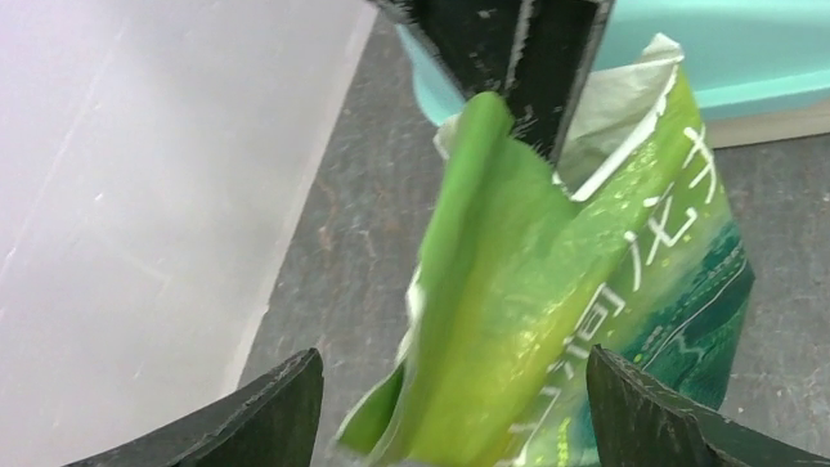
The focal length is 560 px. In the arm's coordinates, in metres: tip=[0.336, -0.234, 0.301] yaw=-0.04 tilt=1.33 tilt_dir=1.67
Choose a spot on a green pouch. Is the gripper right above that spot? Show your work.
Green pouch: at (560, 272)
Where the gripper would land: (670, 464)
Offset right in the picture ≈ 0.009 m (as if seen from straight overhead; perspective puts the point's pixel left of the landing spot)
Offset up in the picture ≈ 0.052 m
Picture right, in the arm's axes = (cos(yaw), sin(yaw)) = (cos(-0.04), sin(-0.04)) = (0.999, -0.040)
Picture up, in the arm's axes = (-sin(yaw), cos(yaw)) = (0.040, 0.999)
Move = offset right × picture right + offset up × picture up = 0.009 × (0.999, -0.040) + 0.052 × (0.040, 0.999) = (0.011, 0.052) m
New position = tip + move = (0.336, -0.234) + (0.011, 0.052) = (0.347, -0.182) m
Length of the move = √(0.011² + 0.052²) = 0.053 m
Lined up (within 0.02 m)? 0.053 ≥ 0.02, so no
